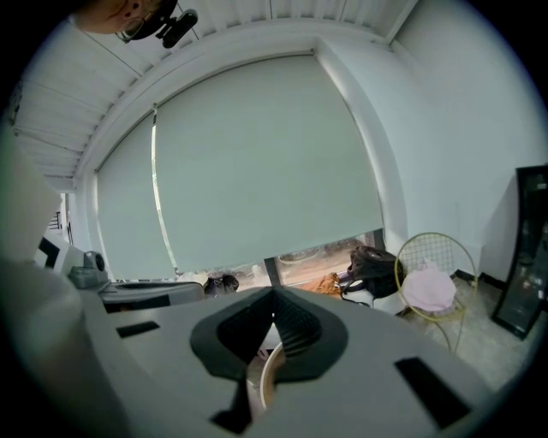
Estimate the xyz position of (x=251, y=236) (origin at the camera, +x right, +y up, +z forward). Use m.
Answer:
(-0.157, -0.105, 0.857)

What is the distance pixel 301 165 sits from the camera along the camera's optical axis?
80.0 centimetres

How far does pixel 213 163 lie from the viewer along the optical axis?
2.728ft

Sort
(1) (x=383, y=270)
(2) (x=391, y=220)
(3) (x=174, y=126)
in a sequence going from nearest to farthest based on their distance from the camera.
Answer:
(1) (x=383, y=270) < (2) (x=391, y=220) < (3) (x=174, y=126)

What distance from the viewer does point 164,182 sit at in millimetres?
868

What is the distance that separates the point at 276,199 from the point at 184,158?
0.80 metres

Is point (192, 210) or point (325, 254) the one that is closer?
point (192, 210)

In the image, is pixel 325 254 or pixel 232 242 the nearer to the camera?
pixel 232 242

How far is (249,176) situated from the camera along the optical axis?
0.82 m

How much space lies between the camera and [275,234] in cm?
84.6

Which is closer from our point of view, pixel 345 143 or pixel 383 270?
pixel 383 270

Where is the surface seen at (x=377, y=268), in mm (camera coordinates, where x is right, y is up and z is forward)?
(593, -274, 609)

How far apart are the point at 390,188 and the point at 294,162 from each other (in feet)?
2.21

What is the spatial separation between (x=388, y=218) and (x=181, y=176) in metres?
1.59

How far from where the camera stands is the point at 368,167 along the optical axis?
77.2 centimetres

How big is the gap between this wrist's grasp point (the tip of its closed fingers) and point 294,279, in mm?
1097

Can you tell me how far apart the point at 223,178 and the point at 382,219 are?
1187 millimetres

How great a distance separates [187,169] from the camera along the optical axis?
2.779 ft

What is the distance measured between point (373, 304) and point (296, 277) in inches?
25.15

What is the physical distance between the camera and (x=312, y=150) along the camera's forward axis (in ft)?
2.58

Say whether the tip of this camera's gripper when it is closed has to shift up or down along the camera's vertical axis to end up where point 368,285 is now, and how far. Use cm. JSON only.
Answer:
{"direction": "down", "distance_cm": 36.7}

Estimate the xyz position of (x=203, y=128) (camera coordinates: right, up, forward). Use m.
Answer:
(-0.558, 0.723, 0.809)

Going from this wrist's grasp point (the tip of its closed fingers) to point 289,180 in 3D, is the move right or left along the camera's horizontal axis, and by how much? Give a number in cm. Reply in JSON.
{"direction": "right", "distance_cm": 10.5}

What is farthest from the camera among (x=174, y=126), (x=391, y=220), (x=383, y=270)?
(x=174, y=126)

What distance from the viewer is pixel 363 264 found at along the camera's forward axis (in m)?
0.67

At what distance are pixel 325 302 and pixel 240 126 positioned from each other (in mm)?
1072

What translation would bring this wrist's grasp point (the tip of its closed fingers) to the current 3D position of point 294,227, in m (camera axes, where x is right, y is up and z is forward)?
(0.139, 0.007, 0.728)
